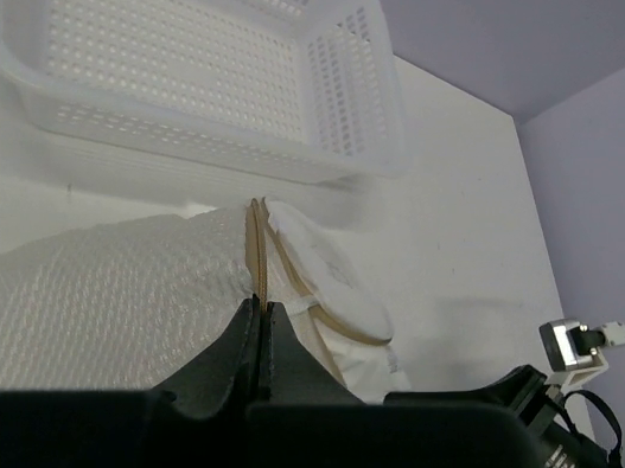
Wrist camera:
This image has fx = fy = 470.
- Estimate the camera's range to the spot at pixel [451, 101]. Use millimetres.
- Depth: 752 mm.
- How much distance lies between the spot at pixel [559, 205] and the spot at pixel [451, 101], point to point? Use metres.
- Around 0.28 m, point to point.
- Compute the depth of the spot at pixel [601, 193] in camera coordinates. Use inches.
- Around 31 in.
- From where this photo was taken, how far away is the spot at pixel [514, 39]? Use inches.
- Looks like 27 in.
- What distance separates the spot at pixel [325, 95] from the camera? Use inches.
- Looks like 21 in.
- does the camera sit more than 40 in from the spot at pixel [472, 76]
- Nope
